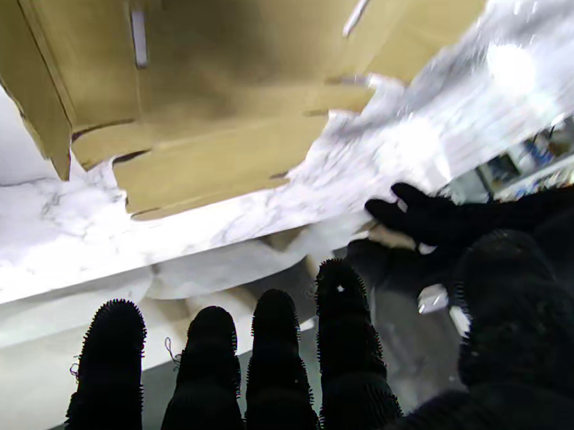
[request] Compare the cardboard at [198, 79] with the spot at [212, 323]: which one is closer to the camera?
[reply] The spot at [212, 323]
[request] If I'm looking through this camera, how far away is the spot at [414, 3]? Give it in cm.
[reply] 18.7 centimeters
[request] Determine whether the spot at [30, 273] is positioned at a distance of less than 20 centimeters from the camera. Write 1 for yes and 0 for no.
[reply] 0
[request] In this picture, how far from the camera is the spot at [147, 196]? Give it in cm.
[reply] 27.4 centimeters
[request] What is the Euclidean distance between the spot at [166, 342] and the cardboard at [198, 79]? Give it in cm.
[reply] 62.4 centimeters
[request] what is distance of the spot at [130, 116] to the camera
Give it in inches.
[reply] 7.1 inches
